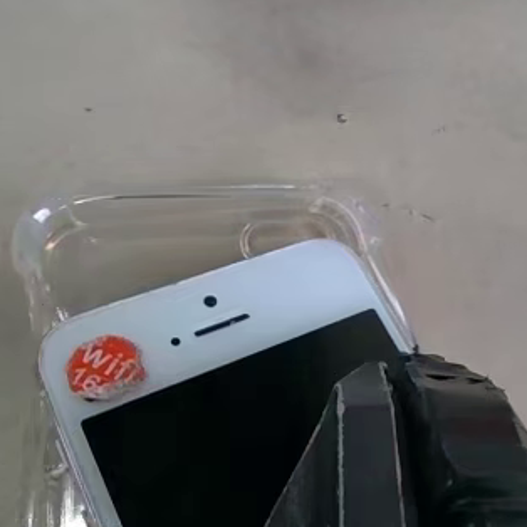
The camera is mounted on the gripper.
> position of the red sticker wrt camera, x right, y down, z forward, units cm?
(-3.3, 0.5, 9.7)
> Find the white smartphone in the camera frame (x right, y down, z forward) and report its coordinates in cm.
(-2.1, 0.9, 10.0)
